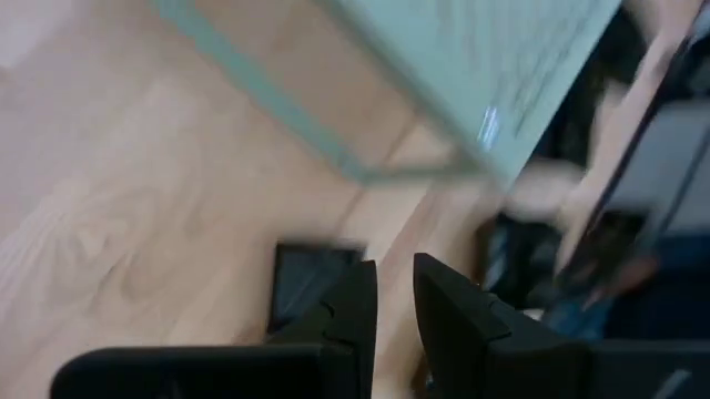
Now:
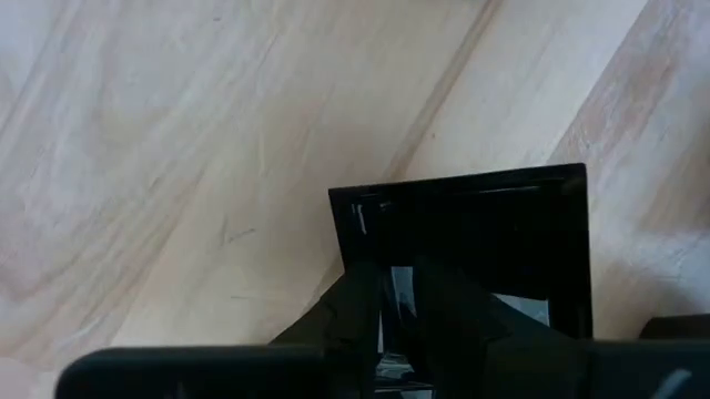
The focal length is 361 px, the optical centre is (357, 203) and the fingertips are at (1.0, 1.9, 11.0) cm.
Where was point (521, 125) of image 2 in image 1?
[373, 238]
